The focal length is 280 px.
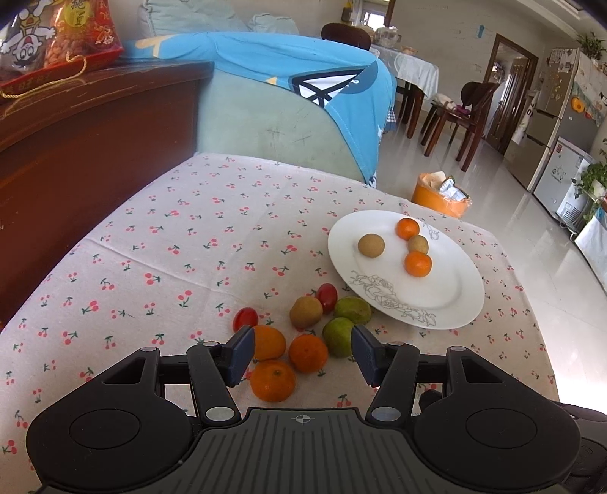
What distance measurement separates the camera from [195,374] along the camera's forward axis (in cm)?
7.9

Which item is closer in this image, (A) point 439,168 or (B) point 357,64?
(B) point 357,64

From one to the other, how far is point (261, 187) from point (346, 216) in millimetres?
136

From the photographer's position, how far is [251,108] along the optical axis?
16.34 inches

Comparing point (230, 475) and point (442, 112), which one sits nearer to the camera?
point (230, 475)

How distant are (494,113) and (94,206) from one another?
17.738 feet

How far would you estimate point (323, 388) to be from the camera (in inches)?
7.91

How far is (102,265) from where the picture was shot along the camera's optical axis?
23.4 cm

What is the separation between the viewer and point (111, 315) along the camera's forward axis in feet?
0.660

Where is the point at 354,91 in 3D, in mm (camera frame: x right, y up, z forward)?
(75, 257, 363)

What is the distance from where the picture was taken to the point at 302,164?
459 millimetres

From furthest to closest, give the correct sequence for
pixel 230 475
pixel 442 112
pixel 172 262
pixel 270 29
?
pixel 442 112, pixel 270 29, pixel 172 262, pixel 230 475

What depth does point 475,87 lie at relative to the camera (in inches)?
76.90

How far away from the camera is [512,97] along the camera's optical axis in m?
3.133

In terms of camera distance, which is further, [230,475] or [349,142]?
[349,142]

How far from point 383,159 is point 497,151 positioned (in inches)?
129.37

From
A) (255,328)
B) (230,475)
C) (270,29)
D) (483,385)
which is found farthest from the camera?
(270,29)

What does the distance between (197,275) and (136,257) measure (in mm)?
72

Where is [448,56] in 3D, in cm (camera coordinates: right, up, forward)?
(222.3, 318.7, 307.4)

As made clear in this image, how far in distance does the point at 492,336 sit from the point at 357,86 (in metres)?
0.382

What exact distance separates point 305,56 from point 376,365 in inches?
16.74

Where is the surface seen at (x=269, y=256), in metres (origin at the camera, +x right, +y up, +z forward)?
(-0.037, 0.007, 0.298)

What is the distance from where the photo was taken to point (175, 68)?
0.298 metres
